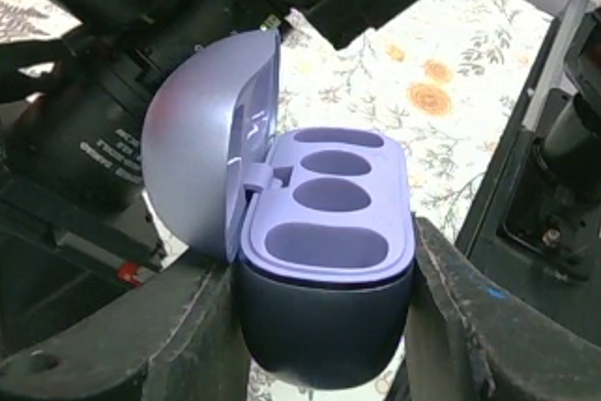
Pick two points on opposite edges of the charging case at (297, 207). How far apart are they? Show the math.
True size ~ 5.4 cm
Opposite edges: (195, 57), (394, 349)
Size in the image = sqrt((394 - 195)**2 + (349 - 57)**2) = 353 px
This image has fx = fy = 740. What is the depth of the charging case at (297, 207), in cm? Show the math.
Distance from the camera = focal length * true size / size in the image = 740 * 5.4 / 353 = 11.3 cm
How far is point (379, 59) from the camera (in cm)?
60.3
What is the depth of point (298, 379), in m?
0.111
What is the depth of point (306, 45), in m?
0.583
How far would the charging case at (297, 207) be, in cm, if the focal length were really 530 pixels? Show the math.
Distance from the camera = focal length * true size / size in the image = 530 * 5.4 / 353 = 8.1 cm
